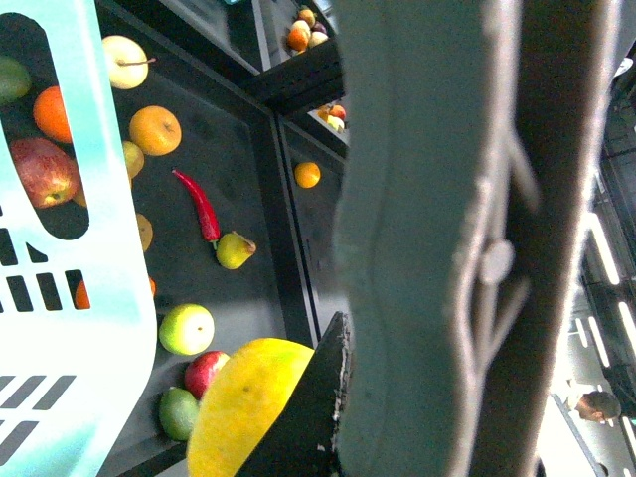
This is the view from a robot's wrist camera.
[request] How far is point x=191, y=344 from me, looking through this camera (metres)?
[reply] 0.602 m
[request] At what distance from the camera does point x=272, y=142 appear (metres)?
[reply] 1.021 m
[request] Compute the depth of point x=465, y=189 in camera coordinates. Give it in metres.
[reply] 0.062 m
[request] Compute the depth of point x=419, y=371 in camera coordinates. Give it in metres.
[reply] 0.070 m
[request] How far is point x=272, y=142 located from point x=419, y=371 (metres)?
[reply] 1.000 m
